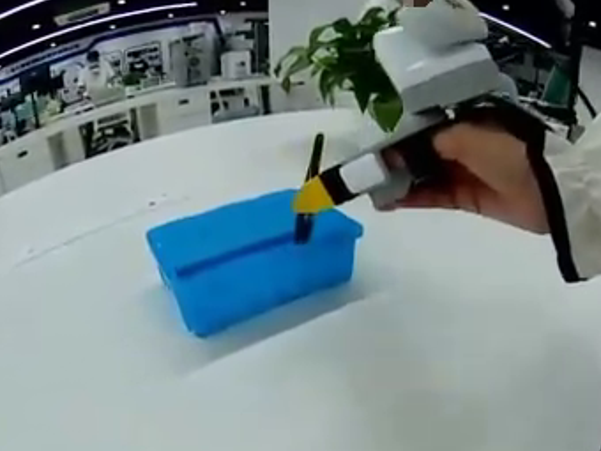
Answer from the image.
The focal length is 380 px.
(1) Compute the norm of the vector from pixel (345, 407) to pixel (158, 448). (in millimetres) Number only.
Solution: 125
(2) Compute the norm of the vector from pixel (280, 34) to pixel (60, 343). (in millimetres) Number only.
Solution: 3358
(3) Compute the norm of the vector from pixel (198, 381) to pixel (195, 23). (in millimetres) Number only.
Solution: 6219
